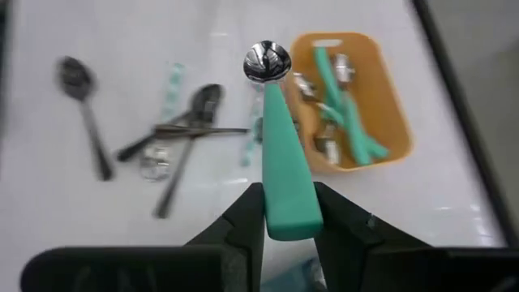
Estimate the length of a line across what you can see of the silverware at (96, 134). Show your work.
True size ≈ 17.1 cm
Edges: (67, 57), (112, 177)
Size in the image = √((112 - 67)² + (177 - 57)²) = 128 px
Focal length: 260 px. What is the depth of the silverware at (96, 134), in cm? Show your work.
Distance from the camera = focal length · true size / size in the image = 260 · 17.1 / 128 = 34.7 cm
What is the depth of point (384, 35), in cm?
52.5
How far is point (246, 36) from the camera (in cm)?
44.8
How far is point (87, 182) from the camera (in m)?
0.32
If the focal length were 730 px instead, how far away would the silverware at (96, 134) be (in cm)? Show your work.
Distance from the camera = focal length · true size / size in the image = 730 · 17.1 / 128 = 97.5 cm
